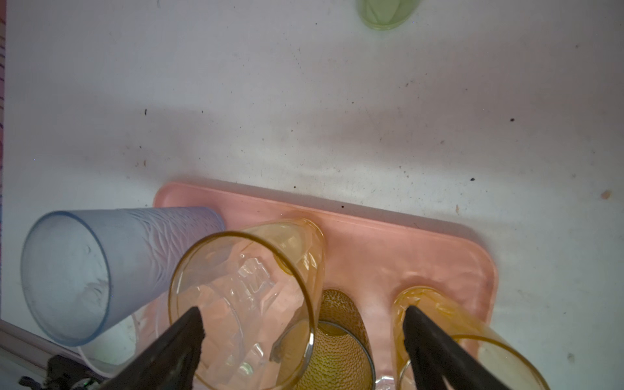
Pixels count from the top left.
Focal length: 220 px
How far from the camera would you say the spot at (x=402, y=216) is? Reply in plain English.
The z-distance from the camera to the spot at (x=402, y=216) is 8.7 in.

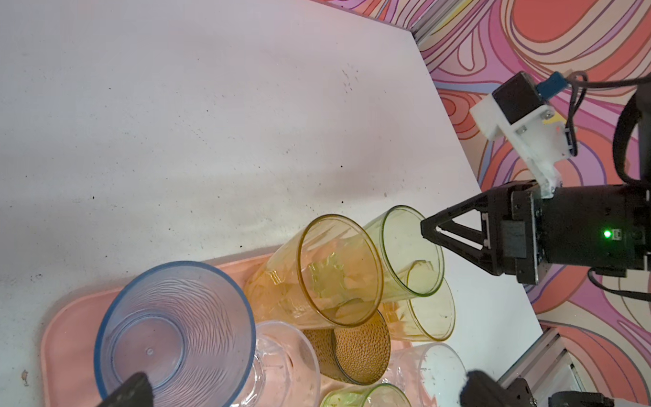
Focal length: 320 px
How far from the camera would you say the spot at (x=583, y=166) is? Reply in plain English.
The z-distance from the camera to the spot at (x=583, y=166) is 25.4 in.

